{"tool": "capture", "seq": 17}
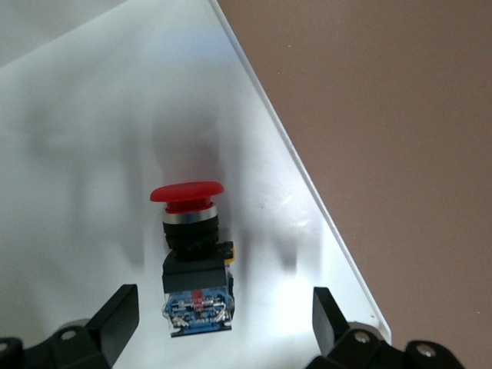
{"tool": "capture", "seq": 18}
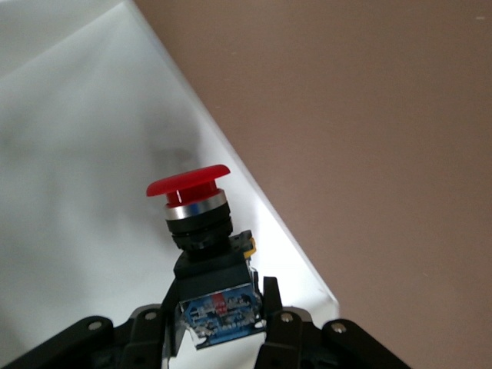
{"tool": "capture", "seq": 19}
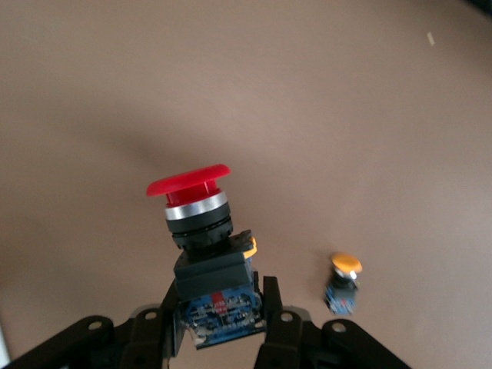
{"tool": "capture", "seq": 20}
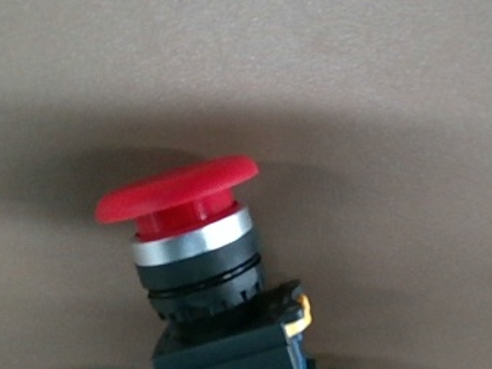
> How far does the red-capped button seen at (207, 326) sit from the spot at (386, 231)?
Roughly 5.7 cm
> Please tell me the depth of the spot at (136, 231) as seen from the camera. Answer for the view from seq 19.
Roughly 39.3 cm
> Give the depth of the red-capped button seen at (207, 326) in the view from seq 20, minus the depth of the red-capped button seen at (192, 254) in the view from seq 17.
-2.4 cm
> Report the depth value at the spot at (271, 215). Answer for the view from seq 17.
Roughly 18.3 cm
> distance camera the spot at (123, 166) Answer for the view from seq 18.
Roughly 20.2 cm
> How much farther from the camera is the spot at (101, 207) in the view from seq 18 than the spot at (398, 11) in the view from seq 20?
5.9 cm
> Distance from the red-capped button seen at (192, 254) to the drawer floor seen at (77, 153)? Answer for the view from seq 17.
Roughly 9.6 cm
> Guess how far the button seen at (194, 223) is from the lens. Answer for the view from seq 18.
Roughly 13.1 cm
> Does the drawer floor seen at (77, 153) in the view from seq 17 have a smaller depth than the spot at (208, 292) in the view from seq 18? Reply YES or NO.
NO
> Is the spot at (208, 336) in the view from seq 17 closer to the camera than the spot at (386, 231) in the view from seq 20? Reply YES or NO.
NO
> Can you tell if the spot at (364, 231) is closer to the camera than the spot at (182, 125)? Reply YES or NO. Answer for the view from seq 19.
NO
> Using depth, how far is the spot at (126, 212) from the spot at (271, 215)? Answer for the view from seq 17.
Roughly 8.9 cm
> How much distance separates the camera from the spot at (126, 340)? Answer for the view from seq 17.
Roughly 13.5 cm
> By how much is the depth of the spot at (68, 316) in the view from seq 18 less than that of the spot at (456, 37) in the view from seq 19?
17.4 cm
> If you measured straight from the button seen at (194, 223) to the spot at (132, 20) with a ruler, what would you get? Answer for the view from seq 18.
Roughly 15.0 cm
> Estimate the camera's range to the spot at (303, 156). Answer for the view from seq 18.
Roughly 34.9 cm
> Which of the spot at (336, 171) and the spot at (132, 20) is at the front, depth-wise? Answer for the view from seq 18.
The spot at (132, 20)
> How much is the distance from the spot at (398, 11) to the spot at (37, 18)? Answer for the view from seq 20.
Roughly 9.1 cm
